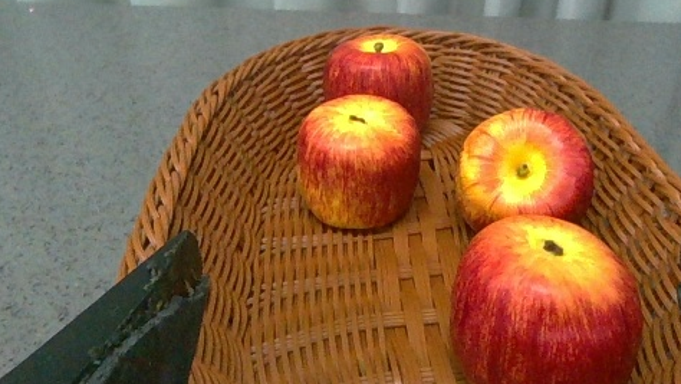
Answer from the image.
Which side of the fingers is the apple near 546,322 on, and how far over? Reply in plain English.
4.6 centimeters right or so.

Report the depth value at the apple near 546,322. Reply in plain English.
18.7 centimeters, roughly.

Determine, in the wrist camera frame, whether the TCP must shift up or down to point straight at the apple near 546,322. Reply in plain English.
Move down in the image.

